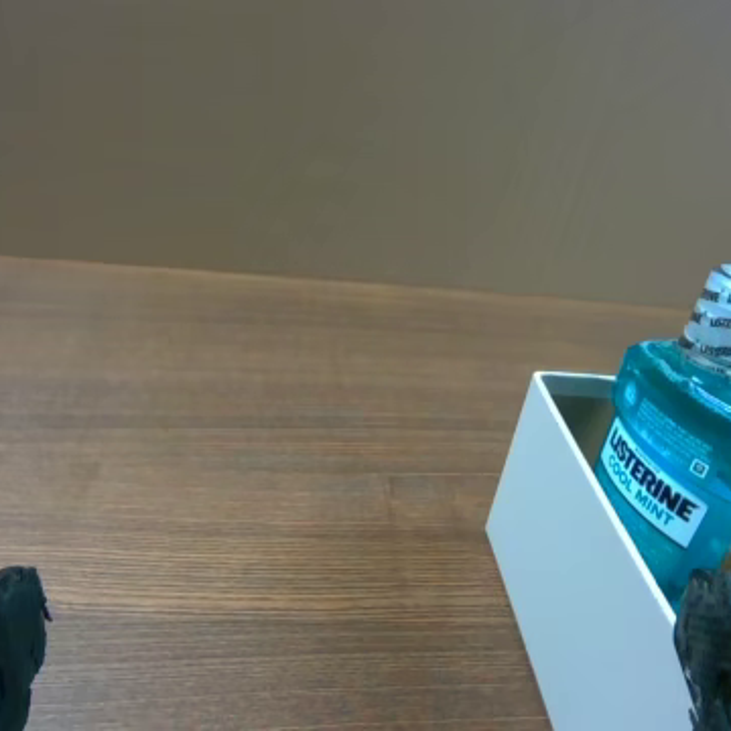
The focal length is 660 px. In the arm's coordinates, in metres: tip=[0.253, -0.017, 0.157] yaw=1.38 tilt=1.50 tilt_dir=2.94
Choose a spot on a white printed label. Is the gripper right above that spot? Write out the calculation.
White printed label: at (673, 508)
Spot straight below the gripper: below the image
Offset right in the image ≈ 0.134 m
Offset up in the image ≈ 0.130 m
Image right, in the arm's axes = (cos(yaw), sin(yaw)) = (cos(1.38), sin(1.38)) = (0.190, 0.982)
Image up, in the arm's axes = (-sin(yaw), cos(yaw)) = (-0.982, 0.190)
Move = offset right * image right + offset up * image up = 0.134 * (0.190, 0.982) + 0.130 * (-0.982, 0.190) = (-0.102, 0.156) m
Goal = tip + move = (0.253, -0.017) + (-0.102, 0.156) = (0.151, 0.139) m
Distance to move = sqrt((-0.102)^2 + 0.156^2) = 0.186 m
Lined up (within 0.02 m)? 0.186 >= 0.02, so no
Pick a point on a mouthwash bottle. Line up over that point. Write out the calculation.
Mouthwash bottle: at (699, 453)
Spot straight below the gripper: below the image
Offset right in the image ≈ 0.133 m
Offset up in the image ≈ 0.129 m
Image right, in the arm's axes = (cos(yaw), sin(yaw)) = (cos(1.38), sin(1.38)) = (0.190, 0.982)
Image up, in the arm's axes = (-sin(yaw), cos(yaw)) = (-0.982, 0.190)
Move = offset right * image right + offset up * image up = 0.133 * (0.190, 0.982) + 0.129 * (-0.982, 0.190) = (-0.101, 0.155) m
Goal = tip + move = (0.253, -0.017) + (-0.101, 0.155) = (0.152, 0.138) m
Distance to move = sqrt((-0.101)^2 + 0.155^2) = 0.185 m
Lined up already (within 0.02 m)? 0.185 >= 0.02, so no
